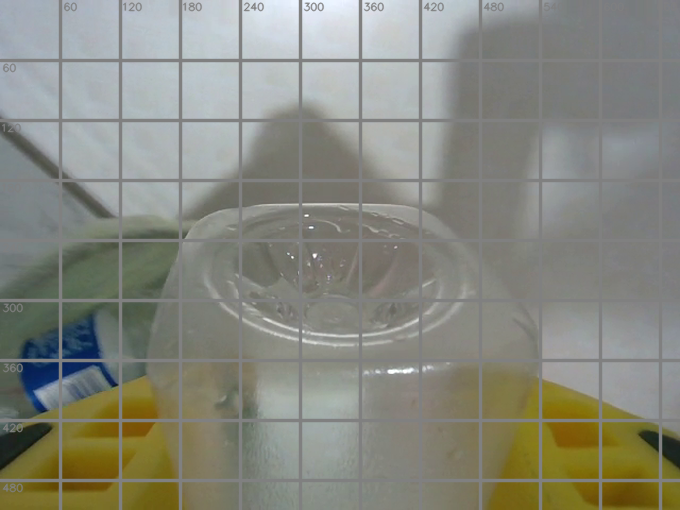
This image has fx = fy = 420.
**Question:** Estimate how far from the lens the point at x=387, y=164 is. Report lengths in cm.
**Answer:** 45 cm

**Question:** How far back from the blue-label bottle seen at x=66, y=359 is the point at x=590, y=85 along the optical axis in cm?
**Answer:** 13 cm

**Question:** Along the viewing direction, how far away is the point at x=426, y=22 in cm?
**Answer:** 36 cm

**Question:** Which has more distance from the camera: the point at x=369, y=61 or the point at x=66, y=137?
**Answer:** the point at x=66, y=137

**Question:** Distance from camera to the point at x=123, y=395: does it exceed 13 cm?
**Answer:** no

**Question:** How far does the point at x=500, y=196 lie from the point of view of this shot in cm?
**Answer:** 45 cm

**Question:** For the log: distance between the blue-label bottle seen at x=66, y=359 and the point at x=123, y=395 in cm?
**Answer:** 21 cm

